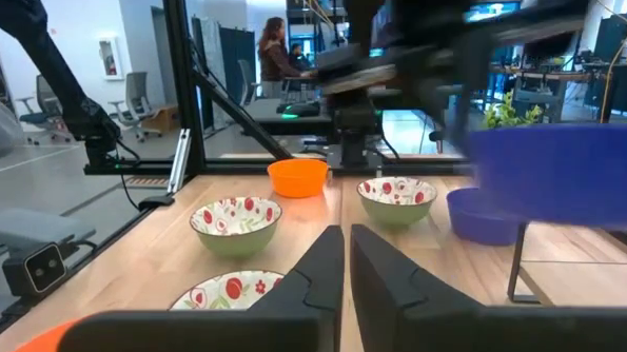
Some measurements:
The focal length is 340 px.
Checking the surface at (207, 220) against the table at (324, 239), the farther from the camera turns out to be the surface at (207, 220).
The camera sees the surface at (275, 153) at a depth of 77 cm.
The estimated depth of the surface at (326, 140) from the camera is 107 cm.
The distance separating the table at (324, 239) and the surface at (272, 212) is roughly 39 cm.
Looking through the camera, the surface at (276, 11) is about 421 cm away.
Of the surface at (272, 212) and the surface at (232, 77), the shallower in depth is the surface at (272, 212).
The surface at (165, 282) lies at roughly 40 cm from the camera.
